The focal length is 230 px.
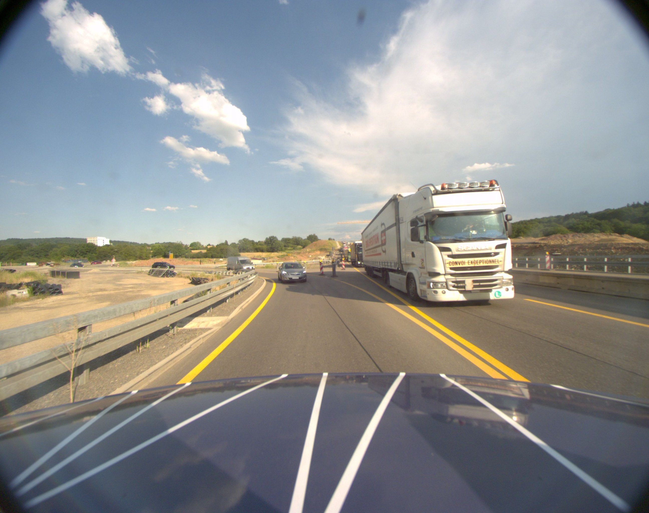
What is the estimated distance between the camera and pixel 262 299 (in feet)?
32.7

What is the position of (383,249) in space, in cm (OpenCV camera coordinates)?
(298, -48, 1181)

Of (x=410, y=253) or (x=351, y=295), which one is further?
(x=351, y=295)

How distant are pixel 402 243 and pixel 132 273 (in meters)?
49.7

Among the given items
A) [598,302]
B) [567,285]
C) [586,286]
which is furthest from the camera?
[567,285]

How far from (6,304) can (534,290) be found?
106 ft

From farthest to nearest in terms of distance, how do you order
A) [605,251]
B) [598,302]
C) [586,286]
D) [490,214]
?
[605,251], [586,286], [598,302], [490,214]

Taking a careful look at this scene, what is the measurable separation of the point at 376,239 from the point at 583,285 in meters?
8.53

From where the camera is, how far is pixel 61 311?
40.8ft

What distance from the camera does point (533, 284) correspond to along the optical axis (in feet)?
33.4

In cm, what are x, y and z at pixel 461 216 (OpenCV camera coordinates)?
(390, -123, 655)

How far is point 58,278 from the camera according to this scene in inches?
1269

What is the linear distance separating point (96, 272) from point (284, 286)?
163 feet

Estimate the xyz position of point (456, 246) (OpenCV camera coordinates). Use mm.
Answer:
(3767, -369, 6568)

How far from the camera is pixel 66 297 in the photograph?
20.7 meters

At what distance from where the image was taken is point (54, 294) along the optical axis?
2129 centimetres

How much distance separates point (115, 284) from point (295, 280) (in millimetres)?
25998

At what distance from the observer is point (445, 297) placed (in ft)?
21.3

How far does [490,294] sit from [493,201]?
2685mm

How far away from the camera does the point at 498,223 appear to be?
6.76m

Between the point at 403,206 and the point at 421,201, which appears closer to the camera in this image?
the point at 421,201

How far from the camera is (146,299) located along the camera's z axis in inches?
616

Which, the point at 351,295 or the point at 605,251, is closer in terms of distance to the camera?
the point at 351,295
